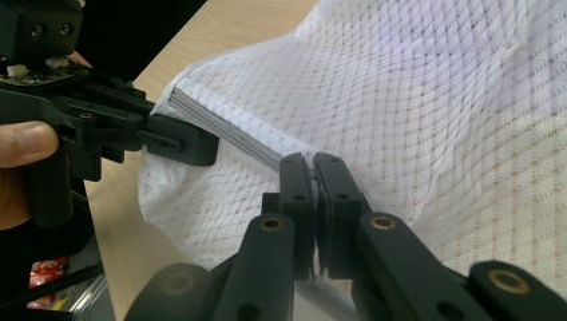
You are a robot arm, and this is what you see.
Q1. Straight-line distance, the zipper located at (229,134) to the point at (147,173)?
A1. 2.5 inches.

Q2. closer to camera: the point at (260,131) or the point at (395,131)?
A2. The point at (260,131).

Q3. The zipper located at (229,134) and the point at (206,300): which one is nearer to the camera?
A3. The point at (206,300).

Q4. Find the depth of the point at (147,173).
A4. 6.4 inches.

Q5. Which has the lower depth value, the point at (512,32) or the point at (54,166)?
A5. The point at (512,32).

Q6. How much distance separates the camera from the point at (39,54)?
A6. 6.1 inches.

